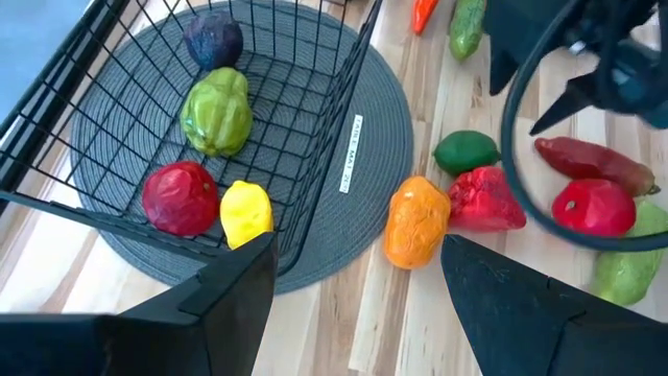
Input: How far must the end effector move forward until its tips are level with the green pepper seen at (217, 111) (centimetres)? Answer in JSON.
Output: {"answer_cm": 22.4}
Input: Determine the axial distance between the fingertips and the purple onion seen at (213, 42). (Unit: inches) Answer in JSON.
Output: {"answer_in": 11.1}
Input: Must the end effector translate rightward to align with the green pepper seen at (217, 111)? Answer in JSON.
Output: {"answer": false}
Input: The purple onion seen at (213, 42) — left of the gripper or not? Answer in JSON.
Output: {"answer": true}
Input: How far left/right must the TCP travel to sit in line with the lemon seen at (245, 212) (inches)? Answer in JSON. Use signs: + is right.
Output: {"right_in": -3.6}
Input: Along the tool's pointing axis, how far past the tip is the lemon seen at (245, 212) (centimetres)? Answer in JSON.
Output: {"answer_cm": 17.9}
